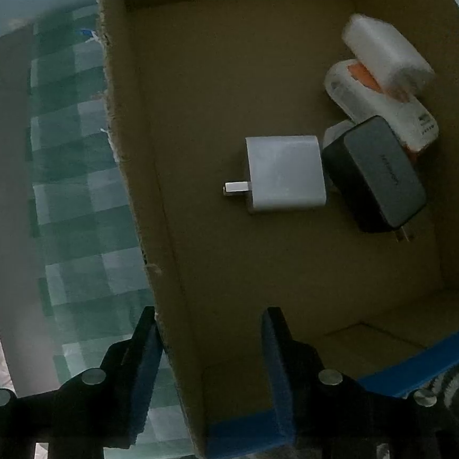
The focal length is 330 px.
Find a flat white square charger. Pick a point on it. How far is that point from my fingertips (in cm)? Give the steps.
Where the fingertips would meet: pixel (209, 315), depth: about 13.1 cm
Flat white square charger: pixel (285, 172), depth: about 20.2 cm
Forward = object depth - fingertip depth = 20.2 - 13.1 = 7.1 cm
Right of the fingertips: about 4.8 cm
Down from the fingertips: about -7.1 cm
Total distance = sqrt(forward^2 + right^2 + down^2) = sqrt(7.1^2 + 4.8^2 + (-7.1)^2) = 11.1 cm
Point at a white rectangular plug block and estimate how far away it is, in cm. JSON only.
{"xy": [388, 51], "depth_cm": 17.2}
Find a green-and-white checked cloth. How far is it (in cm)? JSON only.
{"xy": [75, 213], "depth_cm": 21.8}
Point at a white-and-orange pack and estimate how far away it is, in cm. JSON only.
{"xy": [372, 101], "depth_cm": 19.2}
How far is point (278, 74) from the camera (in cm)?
23.4
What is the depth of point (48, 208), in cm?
21.7
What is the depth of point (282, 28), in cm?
23.8
